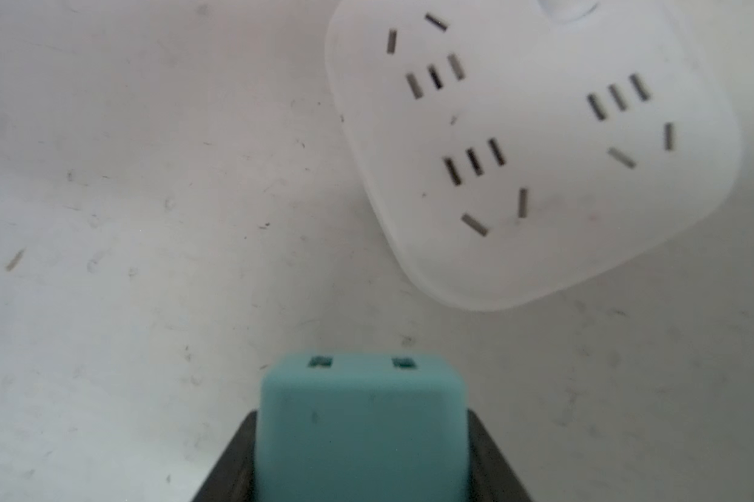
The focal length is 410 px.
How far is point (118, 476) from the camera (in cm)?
12.7
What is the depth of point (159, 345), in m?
0.134
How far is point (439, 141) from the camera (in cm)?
11.0
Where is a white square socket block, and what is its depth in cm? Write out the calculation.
Position in the image: (543, 129)
Endpoints: (362, 179), (687, 33)
Size in the image = sqrt((687 - 362)^2 + (179 - 33)^2) = 356 px
True size: about 9.7 cm
Depth = focal length * true size / size in the image = 410 * 9.7 / 356 = 11.2 cm
